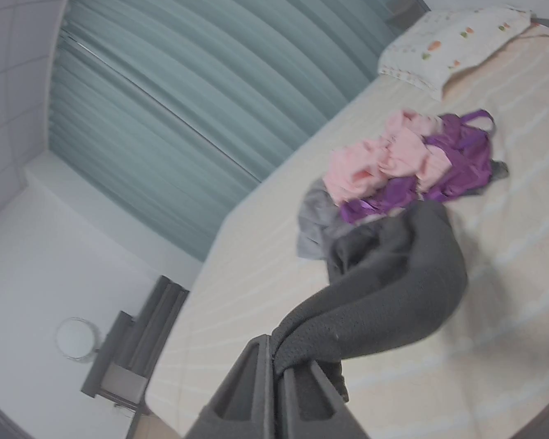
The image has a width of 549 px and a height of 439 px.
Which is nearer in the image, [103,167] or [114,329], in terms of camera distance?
[114,329]

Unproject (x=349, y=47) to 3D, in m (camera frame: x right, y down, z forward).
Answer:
(0.483, -1.103, 1.112)

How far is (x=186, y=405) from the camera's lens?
19.45 inches

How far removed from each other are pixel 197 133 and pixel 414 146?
1.720m

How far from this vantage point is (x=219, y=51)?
4.014 feet

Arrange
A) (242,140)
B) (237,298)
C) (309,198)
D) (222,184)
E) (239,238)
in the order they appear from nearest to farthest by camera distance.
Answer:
(309,198) → (237,298) → (239,238) → (242,140) → (222,184)

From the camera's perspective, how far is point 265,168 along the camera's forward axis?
5.897 feet

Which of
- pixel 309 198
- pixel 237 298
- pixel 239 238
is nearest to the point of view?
pixel 309 198

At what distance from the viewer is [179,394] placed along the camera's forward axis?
563 mm

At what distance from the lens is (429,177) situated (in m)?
0.312

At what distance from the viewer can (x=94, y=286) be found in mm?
2021

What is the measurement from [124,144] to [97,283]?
1.702 metres

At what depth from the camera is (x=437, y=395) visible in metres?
0.155

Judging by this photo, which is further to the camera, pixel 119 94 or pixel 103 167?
pixel 103 167

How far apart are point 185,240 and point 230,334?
229.5cm

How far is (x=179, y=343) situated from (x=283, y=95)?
1.632 metres

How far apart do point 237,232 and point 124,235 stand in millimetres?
1995

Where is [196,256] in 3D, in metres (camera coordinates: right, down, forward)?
(-1.083, 0.514, 2.832)

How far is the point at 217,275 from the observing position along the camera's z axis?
1016 mm

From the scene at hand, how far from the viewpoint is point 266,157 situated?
5.670ft

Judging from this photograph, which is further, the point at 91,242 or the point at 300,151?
the point at 91,242

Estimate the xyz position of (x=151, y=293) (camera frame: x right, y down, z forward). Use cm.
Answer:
(-149.2, 89.4, 227.5)

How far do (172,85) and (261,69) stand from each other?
71.2cm
